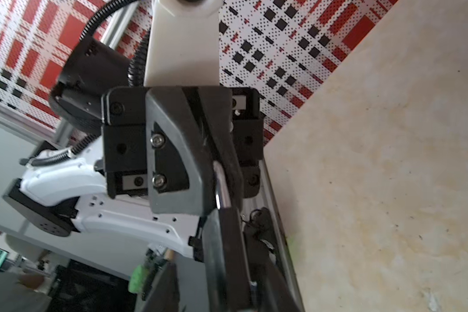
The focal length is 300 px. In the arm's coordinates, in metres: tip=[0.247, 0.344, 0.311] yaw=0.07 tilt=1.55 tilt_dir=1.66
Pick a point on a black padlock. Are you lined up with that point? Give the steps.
Black padlock: pixel (224, 266)
Where the gripper would land if lowered vertically: (210, 281)
Gap right in the image: about 0.009 m
Gap up in the image: about -0.001 m
Image right, in the arm's axes = (cos(yaw), sin(yaw)) = (cos(0.07), sin(0.07)) = (0.998, 0.070)
Image up, in the arm's axes = (-sin(yaw), cos(yaw)) = (-0.070, 0.998)
Move = gap right * image right + gap up * image up = 0.009 * (0.998, 0.070) + (-0.001) * (-0.070, 0.998) = (0.009, 0.000) m
New position = tip + move = (0.247, 0.344) + (0.009, 0.000) = (0.256, 0.344) m
Length of the move = sqrt(0.009^2 + 0.000^2) = 0.009 m
Lined up (within 0.02 m)? 0.009 < 0.02, so yes
